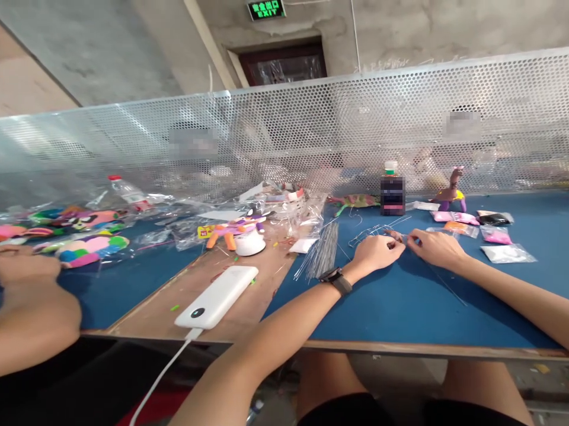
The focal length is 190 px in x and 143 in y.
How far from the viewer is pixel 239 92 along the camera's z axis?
0.644 m

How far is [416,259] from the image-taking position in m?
0.350

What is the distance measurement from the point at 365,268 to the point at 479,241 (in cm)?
31.1

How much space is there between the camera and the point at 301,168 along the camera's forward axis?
73.0 centimetres

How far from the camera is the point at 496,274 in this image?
0.713 ft

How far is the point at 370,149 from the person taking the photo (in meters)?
0.572

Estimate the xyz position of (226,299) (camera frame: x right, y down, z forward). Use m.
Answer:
(-0.099, 0.219, 0.432)

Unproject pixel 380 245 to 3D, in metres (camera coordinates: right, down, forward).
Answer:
(0.186, 0.088, 0.350)

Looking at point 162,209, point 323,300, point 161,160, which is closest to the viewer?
point 323,300

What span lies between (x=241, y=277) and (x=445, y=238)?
43.9cm

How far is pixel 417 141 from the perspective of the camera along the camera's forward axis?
0.495 m

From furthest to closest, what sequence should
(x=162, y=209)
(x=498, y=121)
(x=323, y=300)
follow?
(x=162, y=209), (x=498, y=121), (x=323, y=300)

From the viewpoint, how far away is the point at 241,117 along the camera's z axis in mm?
691

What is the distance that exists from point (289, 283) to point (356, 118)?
24.24 inches

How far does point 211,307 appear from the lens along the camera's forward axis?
421mm

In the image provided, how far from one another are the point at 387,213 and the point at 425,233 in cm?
22.3

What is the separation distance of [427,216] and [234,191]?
2.631 feet

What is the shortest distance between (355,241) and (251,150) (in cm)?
56.0

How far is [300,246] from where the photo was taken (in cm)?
50.6

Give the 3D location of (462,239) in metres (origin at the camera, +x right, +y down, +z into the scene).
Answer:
(0.426, 0.090, 0.361)

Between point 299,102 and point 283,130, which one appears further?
point 283,130

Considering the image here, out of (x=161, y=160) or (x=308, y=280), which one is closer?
(x=308, y=280)

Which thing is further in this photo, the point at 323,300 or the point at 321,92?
the point at 321,92
